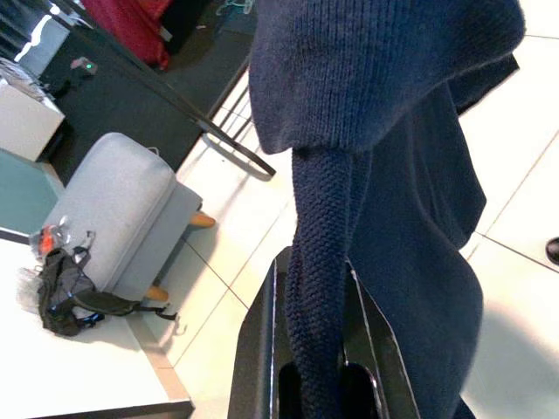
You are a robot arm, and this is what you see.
Need to know if pixel (259, 172) is further from the camera than pixel (294, 24). Write 1 for yes and 0 for no.
Answer:
1
Can you tell how much farther the camera is from pixel (66, 219) than from pixel (301, 340)? I need it in inches.
Answer:
45.1
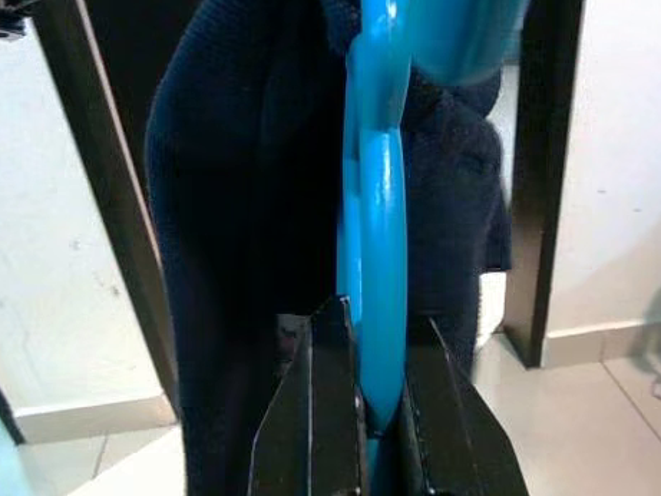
Need to know if pixel (561, 154) is further from the camera than pixel (267, 152). Write 1 for yes and 0 for no.
Answer:
1
Can you tell how much farther the camera is from pixel (3, 311) than from pixel (364, 379)? I need it in inches.
Answer:
36.4
